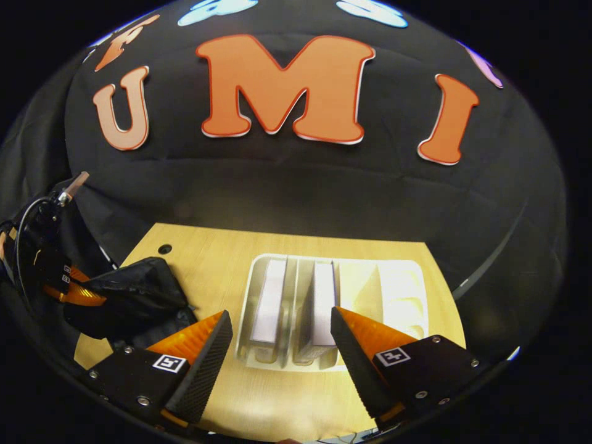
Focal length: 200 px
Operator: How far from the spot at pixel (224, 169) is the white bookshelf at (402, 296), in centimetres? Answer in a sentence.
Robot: Taking depth into account, the white bookshelf at (402, 296) and the spot at pixel (224, 169) are 52.1 cm apart.
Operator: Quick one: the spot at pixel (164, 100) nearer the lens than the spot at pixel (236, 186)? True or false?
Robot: True.
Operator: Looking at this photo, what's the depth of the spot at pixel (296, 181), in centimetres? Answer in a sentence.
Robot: From the viewpoint of this photo, the spot at pixel (296, 181) is 49.8 cm away.
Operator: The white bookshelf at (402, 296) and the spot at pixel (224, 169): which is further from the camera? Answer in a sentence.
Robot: As for the white bookshelf at (402, 296) and the spot at pixel (224, 169), the farther away is the spot at pixel (224, 169).
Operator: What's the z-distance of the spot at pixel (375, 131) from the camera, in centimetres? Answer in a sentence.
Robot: In this image, the depth of the spot at pixel (375, 131) is roughly 37.4 cm.
